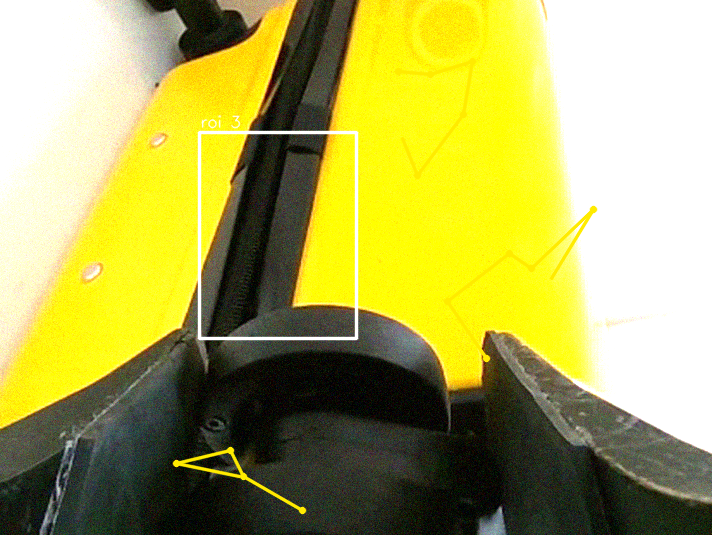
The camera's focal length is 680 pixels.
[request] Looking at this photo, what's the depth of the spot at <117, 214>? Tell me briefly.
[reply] Estimated at 32.4 centimeters.
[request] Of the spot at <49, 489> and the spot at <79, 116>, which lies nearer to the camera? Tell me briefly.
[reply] Looks like the spot at <49, 489>.
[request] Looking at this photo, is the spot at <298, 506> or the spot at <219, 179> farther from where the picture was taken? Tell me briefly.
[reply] The spot at <219, 179> is further away.
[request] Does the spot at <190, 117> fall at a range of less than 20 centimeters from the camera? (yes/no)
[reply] no
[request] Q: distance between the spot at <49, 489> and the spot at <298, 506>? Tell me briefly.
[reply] Somewhere around 4.0 centimeters.
